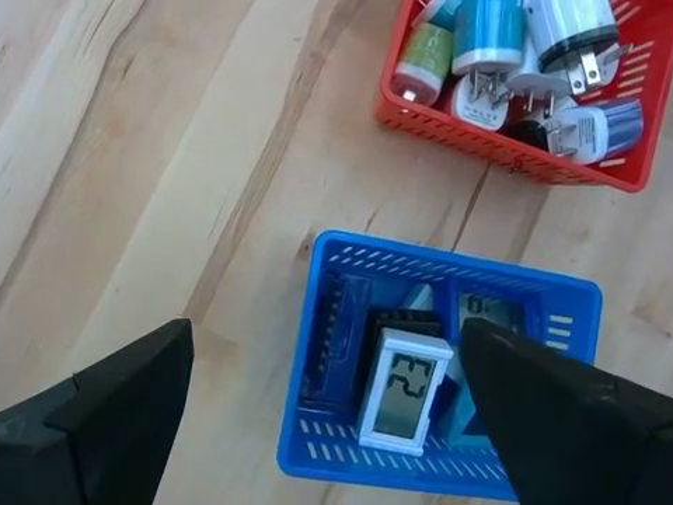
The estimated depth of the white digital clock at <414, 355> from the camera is 229 millimetres.
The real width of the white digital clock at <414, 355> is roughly 35 millimetres.
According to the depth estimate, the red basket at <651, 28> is 255 millimetres from the camera.
